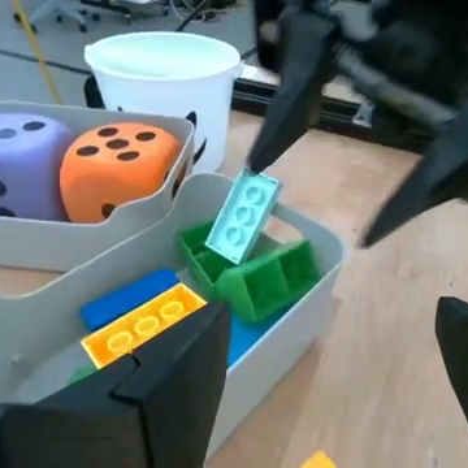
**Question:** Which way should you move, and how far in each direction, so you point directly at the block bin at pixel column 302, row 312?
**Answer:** 0.5 cm left, 6.5 cm down.

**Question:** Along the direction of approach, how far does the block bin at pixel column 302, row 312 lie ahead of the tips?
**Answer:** ~11.4 cm.

